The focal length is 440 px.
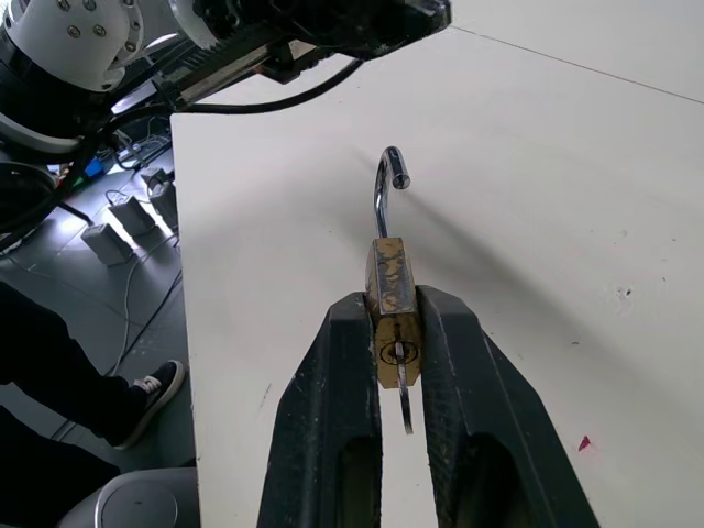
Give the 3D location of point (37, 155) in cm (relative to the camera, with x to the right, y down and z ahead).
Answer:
(-18.0, -6.3, 25.0)

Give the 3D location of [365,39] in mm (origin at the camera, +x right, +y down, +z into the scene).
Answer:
(6, -69, 132)

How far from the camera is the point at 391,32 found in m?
0.124

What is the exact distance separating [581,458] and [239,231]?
0.282 metres

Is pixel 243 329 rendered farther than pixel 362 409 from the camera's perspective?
Yes

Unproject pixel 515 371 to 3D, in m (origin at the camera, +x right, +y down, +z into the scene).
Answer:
(0.027, 0.017, 0.069)

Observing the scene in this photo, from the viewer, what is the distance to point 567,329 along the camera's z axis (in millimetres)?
206

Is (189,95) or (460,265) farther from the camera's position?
(460,265)

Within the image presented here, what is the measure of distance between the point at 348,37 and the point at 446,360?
0.111 m

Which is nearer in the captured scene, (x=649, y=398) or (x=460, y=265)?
(x=649, y=398)

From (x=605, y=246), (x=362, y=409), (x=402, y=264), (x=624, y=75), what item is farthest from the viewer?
(x=624, y=75)

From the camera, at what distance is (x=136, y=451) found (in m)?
1.020

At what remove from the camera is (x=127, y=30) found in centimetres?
21.1

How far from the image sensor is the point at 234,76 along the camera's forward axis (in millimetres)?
160

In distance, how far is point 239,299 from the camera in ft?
0.988

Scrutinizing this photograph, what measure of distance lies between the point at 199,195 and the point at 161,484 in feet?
0.852

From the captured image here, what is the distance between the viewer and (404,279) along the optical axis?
93 millimetres

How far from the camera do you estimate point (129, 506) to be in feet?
1.059

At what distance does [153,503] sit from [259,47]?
0.341 meters

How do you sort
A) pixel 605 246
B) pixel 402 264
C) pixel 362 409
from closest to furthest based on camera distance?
pixel 362 409 → pixel 402 264 → pixel 605 246

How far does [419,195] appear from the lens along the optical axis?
313 millimetres

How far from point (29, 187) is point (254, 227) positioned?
0.498 ft

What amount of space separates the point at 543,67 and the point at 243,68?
327 millimetres
